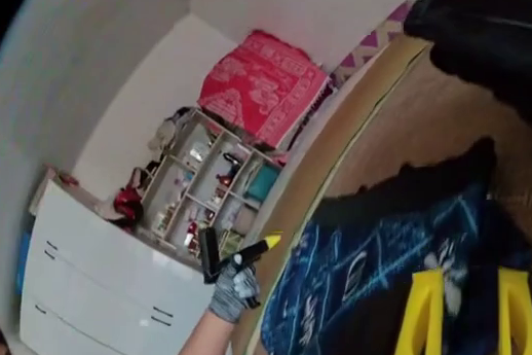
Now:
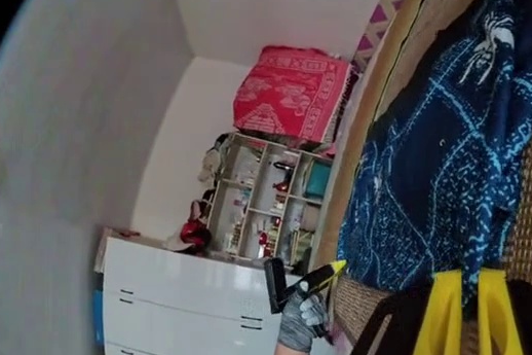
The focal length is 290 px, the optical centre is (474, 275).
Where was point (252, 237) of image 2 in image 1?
[182, 224]
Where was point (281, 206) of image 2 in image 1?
[219, 200]
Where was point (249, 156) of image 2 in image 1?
[202, 138]
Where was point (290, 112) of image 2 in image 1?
[255, 107]
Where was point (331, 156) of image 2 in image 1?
[281, 164]
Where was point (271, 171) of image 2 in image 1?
[219, 161]
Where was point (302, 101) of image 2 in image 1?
[270, 99]
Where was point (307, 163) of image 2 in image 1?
[256, 163]
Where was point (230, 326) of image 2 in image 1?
[140, 314]
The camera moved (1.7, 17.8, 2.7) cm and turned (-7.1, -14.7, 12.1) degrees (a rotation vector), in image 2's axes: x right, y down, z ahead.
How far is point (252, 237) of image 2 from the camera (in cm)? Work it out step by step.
Same point in image 1: (182, 224)
Lens distortion: too large to triangulate
Depth by eye ≈ 262.9 cm
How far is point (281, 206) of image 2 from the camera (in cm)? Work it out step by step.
Same point in image 1: (219, 200)
Lens distortion: too large to triangulate
Depth by eye ≈ 267.3 cm
